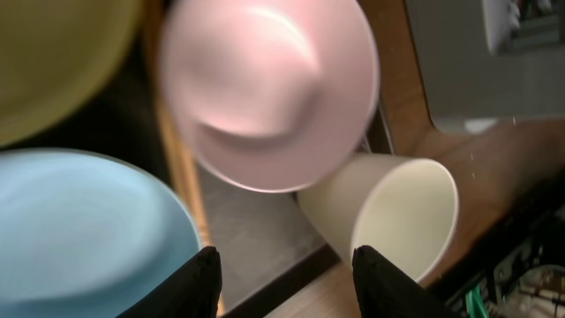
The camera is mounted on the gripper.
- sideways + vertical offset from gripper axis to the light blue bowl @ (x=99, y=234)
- It's 10.8 cm to the left and 4.0 cm down.
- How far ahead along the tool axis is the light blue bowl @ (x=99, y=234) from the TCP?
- About 5.9 cm.
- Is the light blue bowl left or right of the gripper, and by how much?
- Best guess: 10.8 cm to the left.
